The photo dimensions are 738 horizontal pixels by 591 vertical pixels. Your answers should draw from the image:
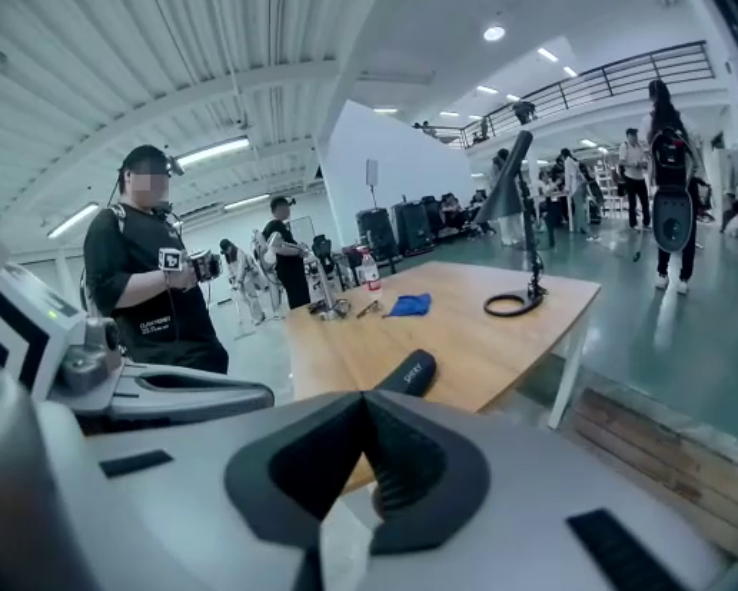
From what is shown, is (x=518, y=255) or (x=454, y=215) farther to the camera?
(x=454, y=215)

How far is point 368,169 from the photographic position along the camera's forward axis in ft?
10.402

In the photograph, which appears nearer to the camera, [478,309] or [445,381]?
[445,381]

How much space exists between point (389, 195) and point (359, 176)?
77.1cm

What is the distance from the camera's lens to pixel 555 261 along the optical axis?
2.234 meters

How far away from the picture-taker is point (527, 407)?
1.016 metres

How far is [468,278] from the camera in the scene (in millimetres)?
973

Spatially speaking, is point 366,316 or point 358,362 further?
point 366,316

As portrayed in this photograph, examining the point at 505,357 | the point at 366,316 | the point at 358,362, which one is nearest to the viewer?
the point at 505,357

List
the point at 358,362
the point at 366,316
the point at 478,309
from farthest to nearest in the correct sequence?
the point at 366,316 > the point at 478,309 > the point at 358,362

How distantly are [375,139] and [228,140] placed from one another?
281.4cm

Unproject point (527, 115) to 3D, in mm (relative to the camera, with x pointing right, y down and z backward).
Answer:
(4161, -4566, -3829)

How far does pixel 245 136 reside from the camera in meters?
2.123

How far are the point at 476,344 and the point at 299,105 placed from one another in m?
3.411

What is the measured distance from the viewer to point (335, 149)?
10.930 ft

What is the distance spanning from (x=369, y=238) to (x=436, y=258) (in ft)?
4.941

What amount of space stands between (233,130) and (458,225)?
4823 millimetres

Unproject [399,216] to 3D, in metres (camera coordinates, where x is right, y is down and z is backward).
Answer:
(0.623, -1.567, -4.134)

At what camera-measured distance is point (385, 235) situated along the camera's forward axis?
383.4cm

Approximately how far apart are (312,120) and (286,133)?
1.695 ft

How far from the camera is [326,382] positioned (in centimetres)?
51.8

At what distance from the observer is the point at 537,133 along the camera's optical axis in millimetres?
3809

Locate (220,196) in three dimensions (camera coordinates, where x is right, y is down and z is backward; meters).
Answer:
(-3.394, -2.253, -4.052)
